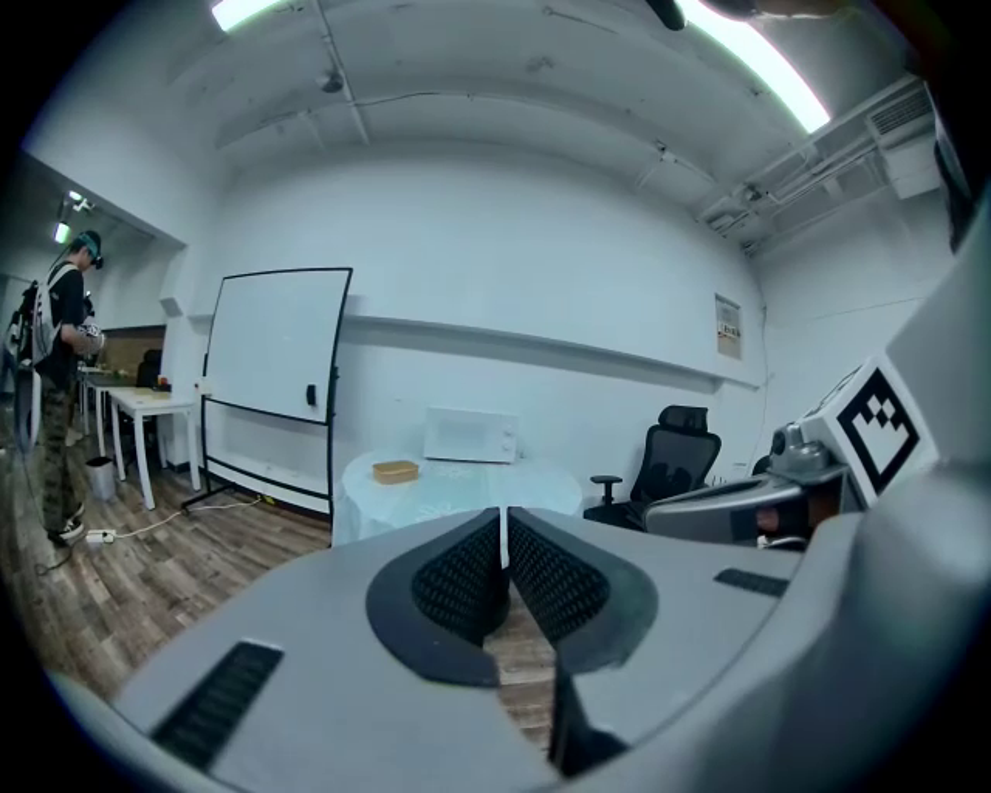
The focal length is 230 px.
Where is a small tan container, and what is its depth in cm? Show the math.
Pixel: (397, 471)
Edges: (373, 472), (417, 472)
Size in pixels = 417 − 373 = 44 px
Physical size ≈ 15.8 cm
Depth = focal length × physical size / size in pixels = 230 × 15.8 / 44 = 82.6 cm
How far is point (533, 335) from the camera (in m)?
1.37
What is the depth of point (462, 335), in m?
1.48
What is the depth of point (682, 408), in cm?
130.3
